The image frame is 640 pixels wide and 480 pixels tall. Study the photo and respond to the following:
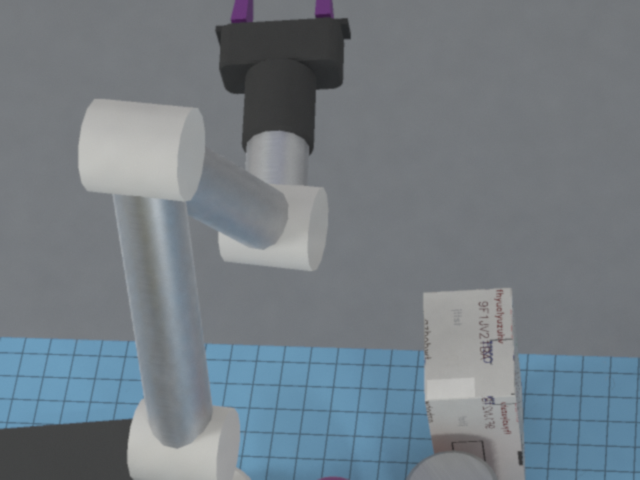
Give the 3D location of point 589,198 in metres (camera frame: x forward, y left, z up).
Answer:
(2.897, -0.348, 0.054)

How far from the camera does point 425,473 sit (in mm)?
1696

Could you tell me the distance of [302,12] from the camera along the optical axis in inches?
123.54

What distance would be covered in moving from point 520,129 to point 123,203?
1498 millimetres

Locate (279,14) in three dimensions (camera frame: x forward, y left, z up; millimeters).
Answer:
(3141, 57, 315)

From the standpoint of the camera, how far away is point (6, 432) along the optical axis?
74.20 inches

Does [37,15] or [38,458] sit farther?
[37,15]

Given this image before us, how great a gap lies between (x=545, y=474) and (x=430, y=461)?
14.5cm

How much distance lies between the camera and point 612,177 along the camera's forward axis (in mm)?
2911

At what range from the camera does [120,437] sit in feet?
6.128

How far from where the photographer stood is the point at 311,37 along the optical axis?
177.7 cm

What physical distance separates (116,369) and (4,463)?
0.126 m

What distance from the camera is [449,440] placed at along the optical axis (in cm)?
173.1

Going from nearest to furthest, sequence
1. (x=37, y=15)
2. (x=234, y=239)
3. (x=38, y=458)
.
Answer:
(x=234, y=239), (x=38, y=458), (x=37, y=15)

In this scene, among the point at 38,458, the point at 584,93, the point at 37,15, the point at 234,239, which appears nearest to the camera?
the point at 234,239

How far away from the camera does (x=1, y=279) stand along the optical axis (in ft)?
9.654

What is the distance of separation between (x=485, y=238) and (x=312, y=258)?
120.2 centimetres

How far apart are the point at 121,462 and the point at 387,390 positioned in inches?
8.99

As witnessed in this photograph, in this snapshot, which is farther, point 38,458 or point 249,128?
point 38,458

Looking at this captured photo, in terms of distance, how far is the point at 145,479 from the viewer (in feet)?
5.583

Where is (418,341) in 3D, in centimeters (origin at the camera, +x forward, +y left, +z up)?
(280.7, -12.3, -12.7)

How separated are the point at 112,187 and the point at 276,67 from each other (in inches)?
11.08

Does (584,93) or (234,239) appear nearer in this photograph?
(234,239)
